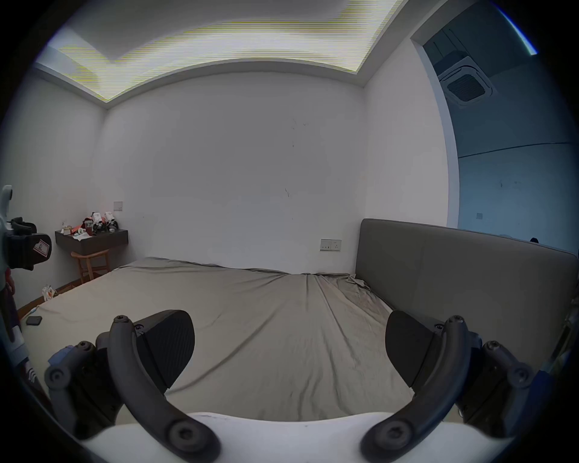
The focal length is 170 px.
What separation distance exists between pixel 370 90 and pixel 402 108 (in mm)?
578

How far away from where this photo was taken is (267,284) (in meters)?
1.101

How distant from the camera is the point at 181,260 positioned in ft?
4.281

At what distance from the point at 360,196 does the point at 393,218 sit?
15.34 inches

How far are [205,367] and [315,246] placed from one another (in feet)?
3.692

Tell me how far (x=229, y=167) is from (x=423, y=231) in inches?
52.80

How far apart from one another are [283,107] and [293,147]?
0.385 m

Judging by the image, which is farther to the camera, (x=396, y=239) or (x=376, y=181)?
(x=376, y=181)

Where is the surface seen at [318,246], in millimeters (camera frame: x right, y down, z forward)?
(237, 113, 1361)

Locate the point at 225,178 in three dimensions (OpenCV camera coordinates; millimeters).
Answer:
(-498, -420, 1242)

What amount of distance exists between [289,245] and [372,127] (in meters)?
1.239

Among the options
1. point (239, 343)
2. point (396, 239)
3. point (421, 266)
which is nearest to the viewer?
point (239, 343)

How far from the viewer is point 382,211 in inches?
44.57

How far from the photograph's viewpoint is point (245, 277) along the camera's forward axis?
1169 millimetres

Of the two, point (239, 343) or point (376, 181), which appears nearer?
point (239, 343)

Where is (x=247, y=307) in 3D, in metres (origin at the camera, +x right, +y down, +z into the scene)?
(-0.213, 0.381, 0.795)

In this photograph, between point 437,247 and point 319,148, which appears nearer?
point 437,247

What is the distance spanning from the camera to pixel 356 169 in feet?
4.233

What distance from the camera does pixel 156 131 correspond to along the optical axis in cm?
111.5

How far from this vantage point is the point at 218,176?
123.6cm

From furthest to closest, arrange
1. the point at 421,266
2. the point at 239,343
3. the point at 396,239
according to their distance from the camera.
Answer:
the point at 396,239
the point at 421,266
the point at 239,343

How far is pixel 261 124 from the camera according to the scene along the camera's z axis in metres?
1.197

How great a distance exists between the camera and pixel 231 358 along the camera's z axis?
1.487 feet
